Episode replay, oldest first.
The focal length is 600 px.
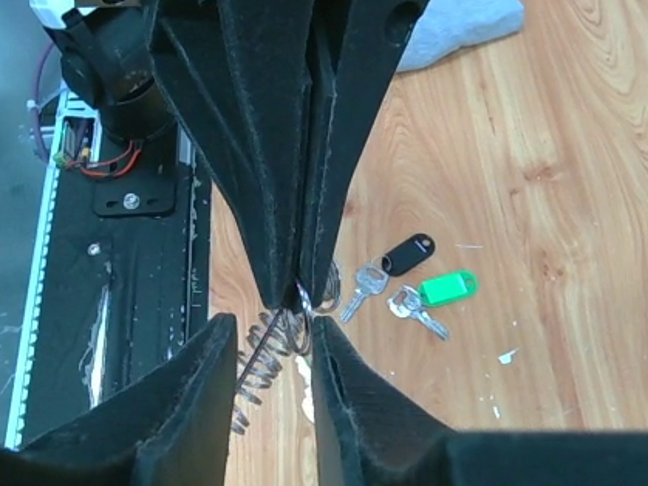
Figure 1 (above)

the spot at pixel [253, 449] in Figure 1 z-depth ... 0.43 metres
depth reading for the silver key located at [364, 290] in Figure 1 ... 0.48 metres
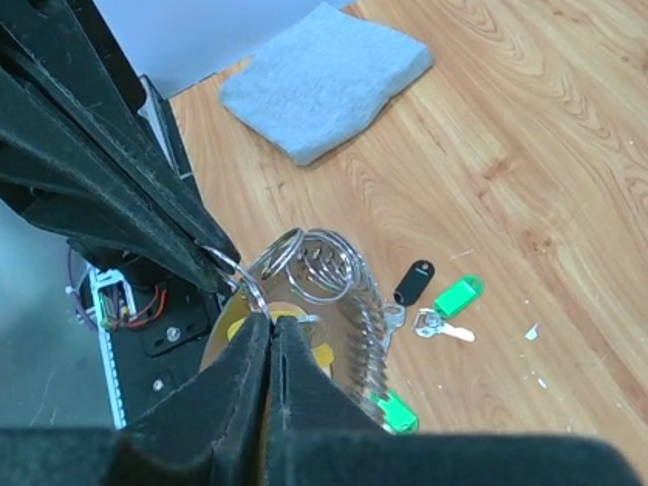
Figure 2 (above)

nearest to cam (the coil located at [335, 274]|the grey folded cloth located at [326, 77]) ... the coil
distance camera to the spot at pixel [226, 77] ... 0.77 metres
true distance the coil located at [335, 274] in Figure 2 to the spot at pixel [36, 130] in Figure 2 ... 0.09 metres
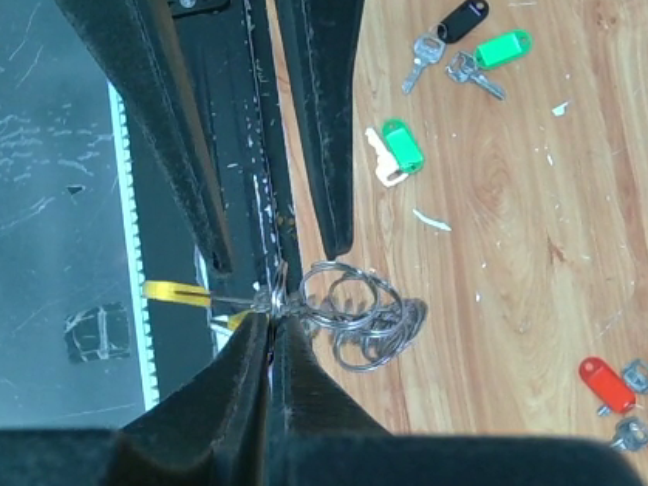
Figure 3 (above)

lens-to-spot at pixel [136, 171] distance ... 0.52 metres
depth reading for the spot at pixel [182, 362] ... 0.50 metres
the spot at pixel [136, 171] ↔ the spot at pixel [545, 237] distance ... 0.35 metres
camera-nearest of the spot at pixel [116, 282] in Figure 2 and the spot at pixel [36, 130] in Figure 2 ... the spot at pixel [36, 130] in Figure 2
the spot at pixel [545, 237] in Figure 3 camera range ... 0.49 metres
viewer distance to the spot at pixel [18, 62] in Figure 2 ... 0.14 metres
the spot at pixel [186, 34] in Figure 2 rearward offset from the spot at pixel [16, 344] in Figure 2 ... 0.14 metres
